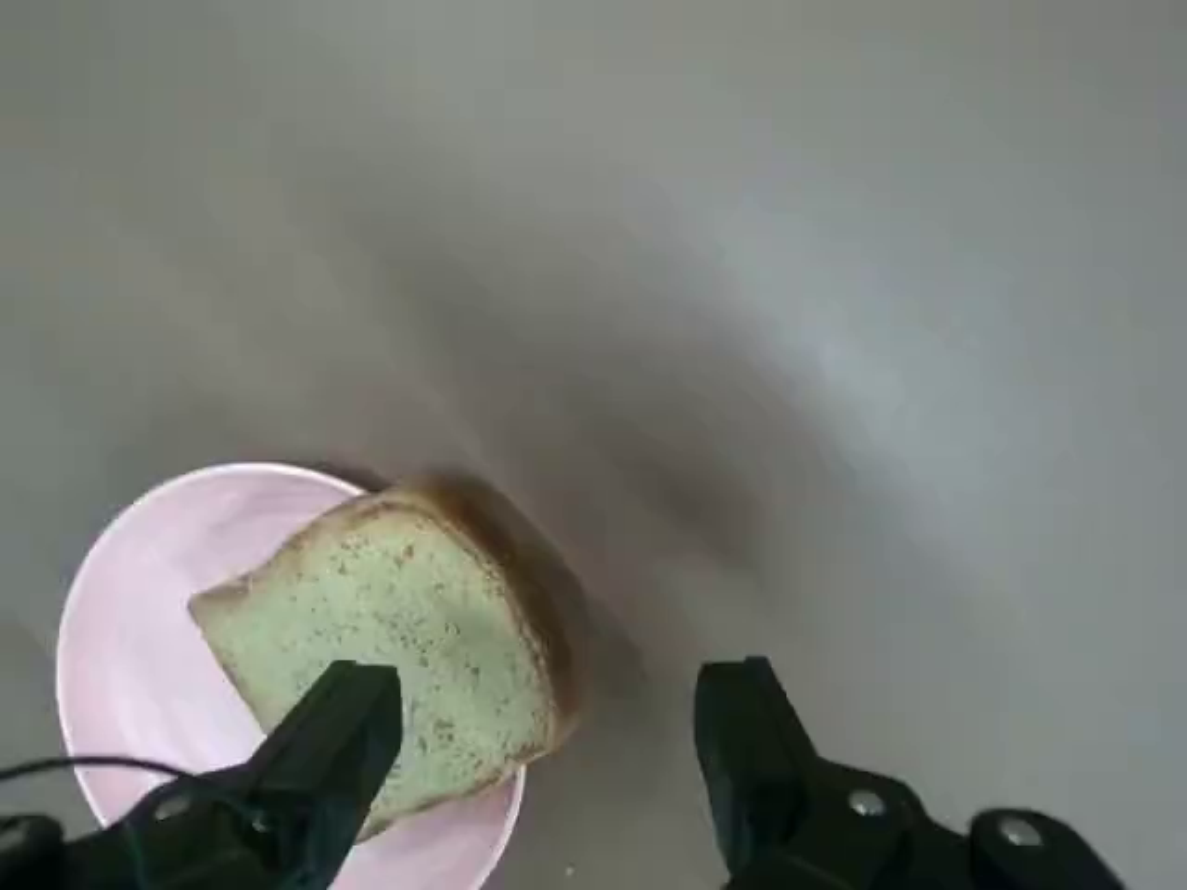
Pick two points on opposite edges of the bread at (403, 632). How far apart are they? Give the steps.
True span ≈ 10.6 cm
Opposite edges: (328, 514), (499, 781)
Span in pixels = √((499 - 328)² + (781 - 514)²) = 317 px
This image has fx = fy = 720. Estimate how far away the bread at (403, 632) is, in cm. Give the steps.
Distance = focal length · true span / span in pixels = 720 · 10.6 / 317 = 24.1 cm
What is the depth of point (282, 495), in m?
0.27
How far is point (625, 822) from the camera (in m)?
0.28
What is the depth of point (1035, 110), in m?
0.23
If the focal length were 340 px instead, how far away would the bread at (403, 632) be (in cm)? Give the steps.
Distance = focal length · true span / span in pixels = 340 · 10.6 / 317 = 11.4 cm
